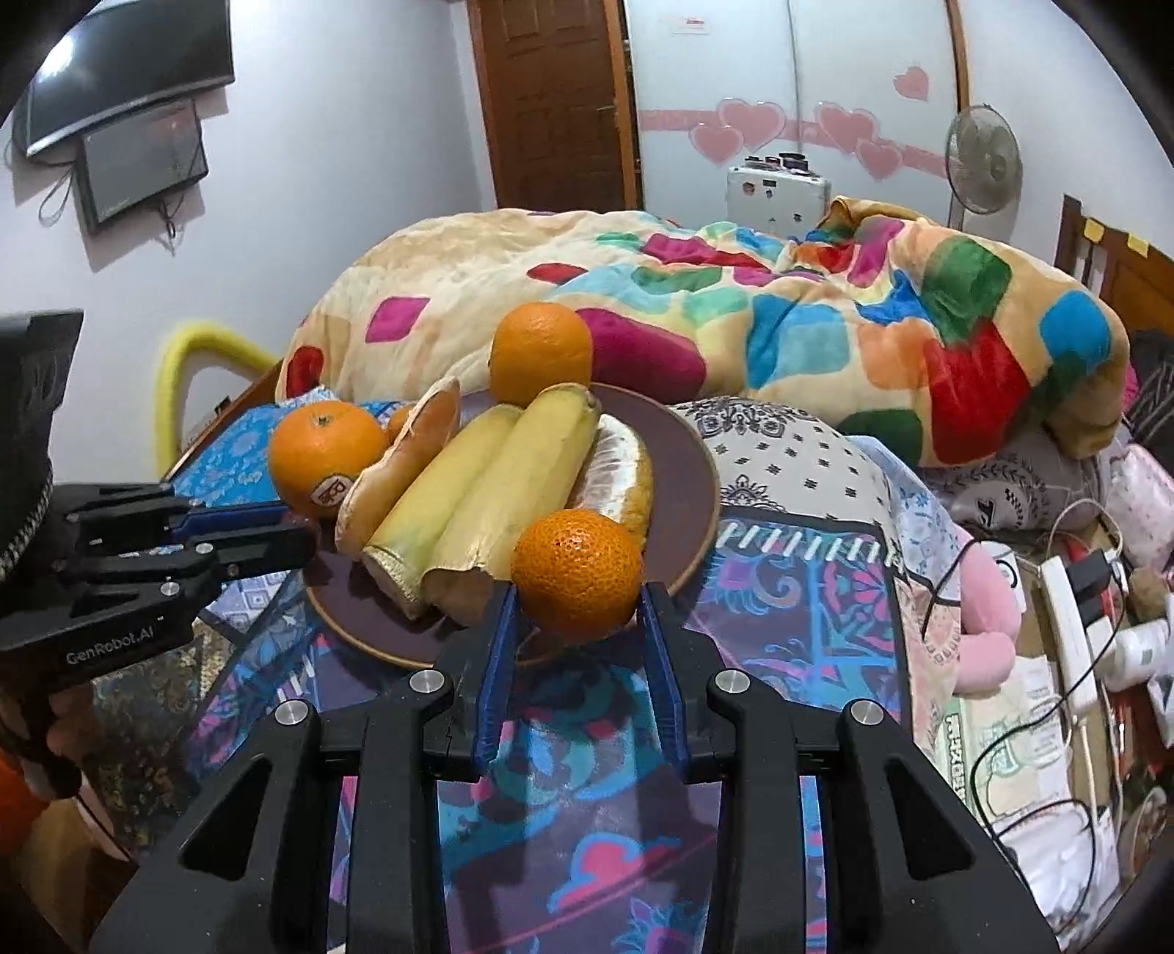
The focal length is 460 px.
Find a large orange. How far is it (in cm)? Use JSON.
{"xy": [540, 349], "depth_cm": 21.3}
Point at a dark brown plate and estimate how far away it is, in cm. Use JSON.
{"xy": [340, 588], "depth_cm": 16.9}
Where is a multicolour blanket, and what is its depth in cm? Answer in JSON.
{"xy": [902, 329], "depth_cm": 38.6}
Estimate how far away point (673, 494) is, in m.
0.190
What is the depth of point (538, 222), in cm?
82.7
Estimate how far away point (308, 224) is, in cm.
122.8
